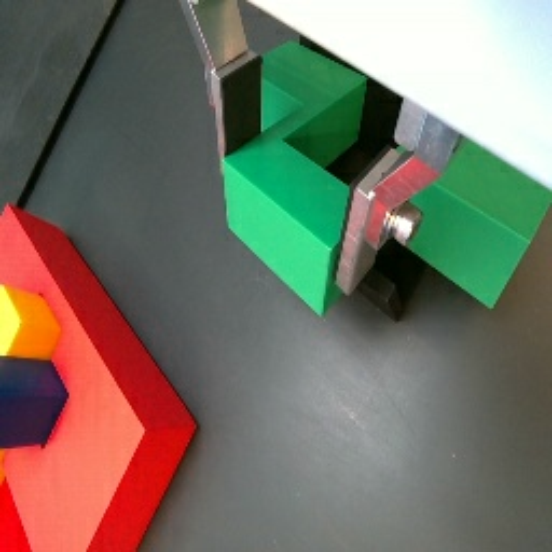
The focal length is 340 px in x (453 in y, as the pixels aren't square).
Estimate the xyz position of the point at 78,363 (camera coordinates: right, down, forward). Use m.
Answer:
(-0.128, 0.043, 0.224)

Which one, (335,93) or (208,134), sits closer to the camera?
(335,93)

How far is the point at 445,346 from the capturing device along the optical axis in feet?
0.598

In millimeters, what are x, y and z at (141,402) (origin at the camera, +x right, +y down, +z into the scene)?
(-80, 58, 210)

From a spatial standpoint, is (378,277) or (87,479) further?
(87,479)

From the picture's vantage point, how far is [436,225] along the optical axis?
0.162 m

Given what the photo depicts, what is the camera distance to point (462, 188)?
0.502 ft

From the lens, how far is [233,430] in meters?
0.226

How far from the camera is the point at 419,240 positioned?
17.3cm

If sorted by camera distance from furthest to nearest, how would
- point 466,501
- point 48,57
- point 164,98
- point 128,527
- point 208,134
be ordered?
1. point 48,57
2. point 164,98
3. point 208,134
4. point 128,527
5. point 466,501

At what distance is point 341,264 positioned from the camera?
0.135m

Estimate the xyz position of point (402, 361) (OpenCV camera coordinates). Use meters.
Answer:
(0.075, 0.035, 0.190)

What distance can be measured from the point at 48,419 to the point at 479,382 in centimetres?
25.9

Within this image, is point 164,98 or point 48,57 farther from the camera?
point 48,57

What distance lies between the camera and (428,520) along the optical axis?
0.561ft

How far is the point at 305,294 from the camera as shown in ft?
0.521

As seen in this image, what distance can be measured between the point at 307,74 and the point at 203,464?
205 millimetres

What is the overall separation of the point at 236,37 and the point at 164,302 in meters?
0.171

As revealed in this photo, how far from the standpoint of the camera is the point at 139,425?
0.193 meters

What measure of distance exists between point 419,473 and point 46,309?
0.844 ft

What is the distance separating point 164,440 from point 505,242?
0.199m

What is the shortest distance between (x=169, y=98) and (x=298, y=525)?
0.944ft

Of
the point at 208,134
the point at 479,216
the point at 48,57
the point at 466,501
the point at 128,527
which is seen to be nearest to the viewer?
the point at 479,216
